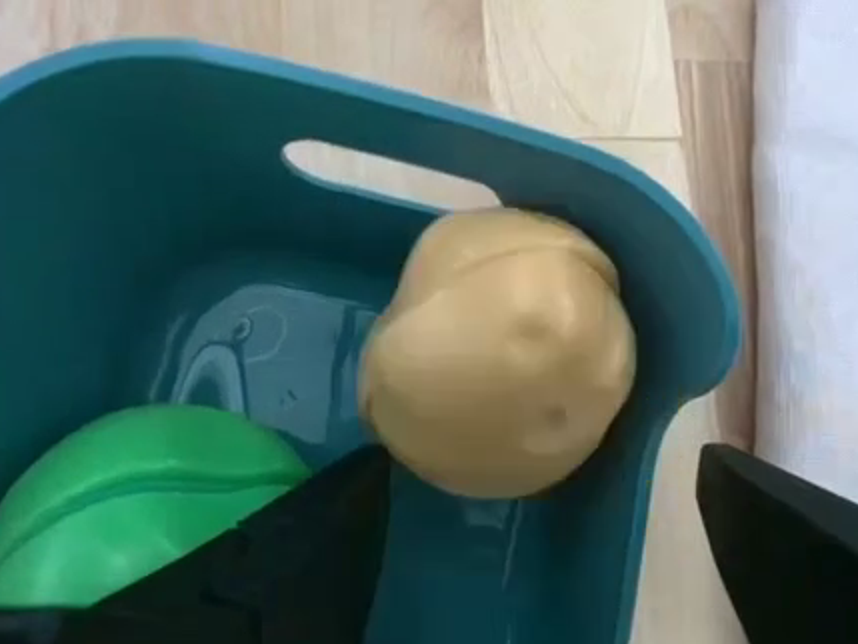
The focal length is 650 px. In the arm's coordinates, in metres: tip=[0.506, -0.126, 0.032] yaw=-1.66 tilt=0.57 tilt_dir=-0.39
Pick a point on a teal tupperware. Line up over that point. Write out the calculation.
Teal tupperware: at (27, 261)
Spot straight below the gripper: (551, 479)
Offset right in the image ≈ -0.079 m
Offset up in the image ≈ 0.031 m
Image right, in the arm's axes = (cos(yaw), sin(yaw)) = (cos(-1.66), sin(-1.66)) = (-0.089, -0.996)
Image up, in the arm's axes = (-sin(yaw), cos(yaw)) = (0.996, -0.089)
Move = offset right · image right + offset up · image up = -0.079 · (-0.089, -0.996) + 0.031 · (0.996, -0.089) = (0.038, 0.076) m
New position = tip + move = (0.506, -0.126) + (0.038, 0.076) = (0.544, -0.050) m
Length of the move = √(0.038² + 0.076²) = 0.085 m
Lined up to begin with (within 0.02 m)? 0.085 ≥ 0.02, so no
